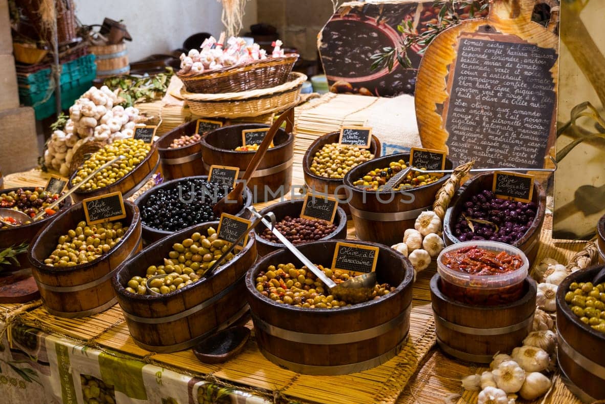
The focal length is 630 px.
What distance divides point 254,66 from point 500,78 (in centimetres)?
150

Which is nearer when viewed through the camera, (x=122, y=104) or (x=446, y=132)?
(x=446, y=132)

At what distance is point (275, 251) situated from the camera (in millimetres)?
2192

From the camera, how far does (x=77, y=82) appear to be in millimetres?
5688

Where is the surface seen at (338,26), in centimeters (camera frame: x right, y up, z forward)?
(25, 122, 435)

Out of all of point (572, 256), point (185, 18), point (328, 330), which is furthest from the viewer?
point (185, 18)

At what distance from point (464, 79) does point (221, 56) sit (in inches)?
65.3

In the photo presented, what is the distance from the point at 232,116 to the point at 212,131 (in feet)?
0.88

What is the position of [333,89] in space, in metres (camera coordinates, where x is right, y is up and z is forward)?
(0.22, 0.82, 4.55)

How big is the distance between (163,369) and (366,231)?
3.38 ft

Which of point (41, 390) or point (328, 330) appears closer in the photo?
point (328, 330)

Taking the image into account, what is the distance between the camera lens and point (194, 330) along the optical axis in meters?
2.06

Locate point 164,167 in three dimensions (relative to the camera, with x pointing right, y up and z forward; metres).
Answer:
(-0.80, 0.20, 3.63)

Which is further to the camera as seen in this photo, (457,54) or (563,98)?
(457,54)

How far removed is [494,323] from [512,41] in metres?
1.73

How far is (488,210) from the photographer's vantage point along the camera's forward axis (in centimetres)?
246

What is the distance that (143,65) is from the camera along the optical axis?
6.80 metres

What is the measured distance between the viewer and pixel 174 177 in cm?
363

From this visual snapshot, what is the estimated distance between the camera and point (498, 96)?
3.11 meters

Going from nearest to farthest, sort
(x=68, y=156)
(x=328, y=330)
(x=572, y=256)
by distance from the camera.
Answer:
1. (x=328, y=330)
2. (x=572, y=256)
3. (x=68, y=156)

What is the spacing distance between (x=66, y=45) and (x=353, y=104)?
2783 mm

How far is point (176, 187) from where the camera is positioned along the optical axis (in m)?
3.02

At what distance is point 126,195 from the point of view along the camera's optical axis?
3301mm
